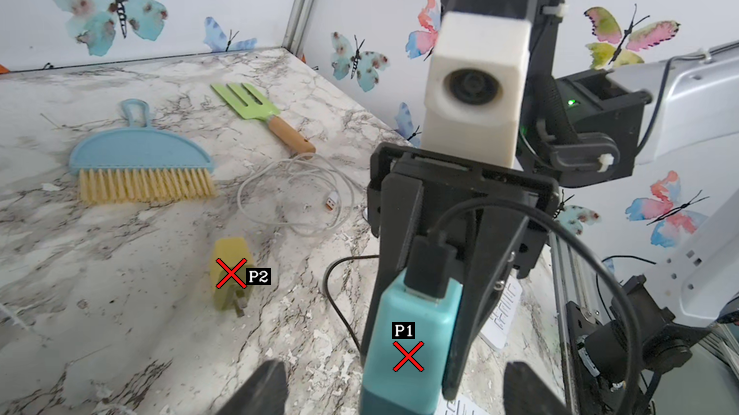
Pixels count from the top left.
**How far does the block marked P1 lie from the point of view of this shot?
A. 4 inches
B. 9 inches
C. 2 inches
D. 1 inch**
A

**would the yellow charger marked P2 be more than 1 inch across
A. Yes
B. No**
A

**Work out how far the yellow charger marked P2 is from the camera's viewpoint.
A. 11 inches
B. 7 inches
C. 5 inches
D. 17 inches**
A

